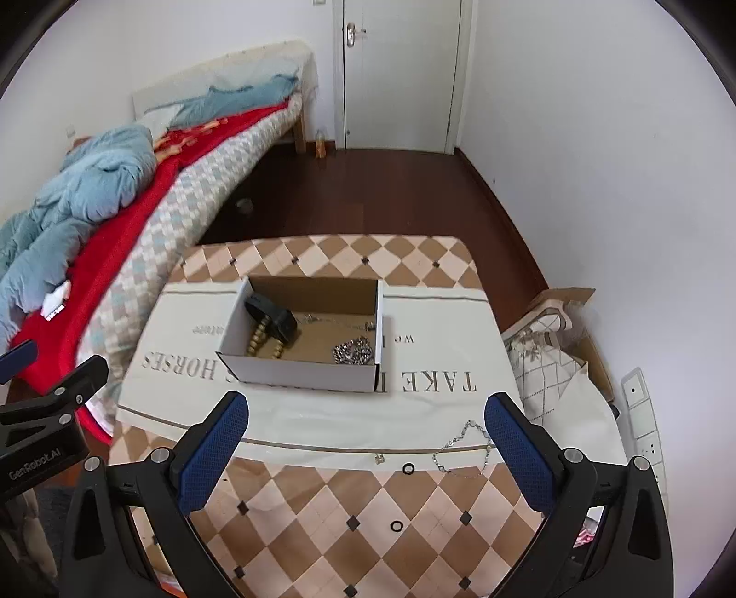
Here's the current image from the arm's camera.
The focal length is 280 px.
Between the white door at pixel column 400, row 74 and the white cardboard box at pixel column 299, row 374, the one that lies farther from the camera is the white door.
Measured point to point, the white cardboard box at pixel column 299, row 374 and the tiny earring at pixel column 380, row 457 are 13cm apart.
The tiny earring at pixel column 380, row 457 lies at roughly 28cm from the camera.
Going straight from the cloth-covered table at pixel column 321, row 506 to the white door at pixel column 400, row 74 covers 226cm.
